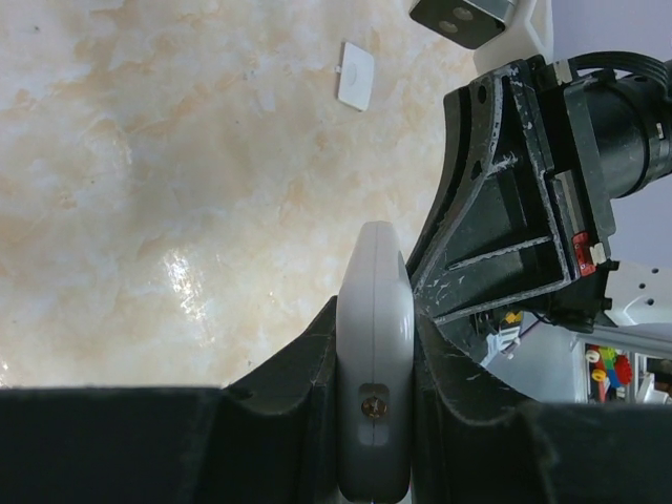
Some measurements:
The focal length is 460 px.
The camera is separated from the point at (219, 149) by 12 inches.
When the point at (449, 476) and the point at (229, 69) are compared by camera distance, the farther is the point at (229, 69).
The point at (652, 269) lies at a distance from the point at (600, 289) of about 2 inches.
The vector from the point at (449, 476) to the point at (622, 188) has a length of 8 inches.
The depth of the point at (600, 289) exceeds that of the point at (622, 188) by 11 inches.
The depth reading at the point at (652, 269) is 18 inches.
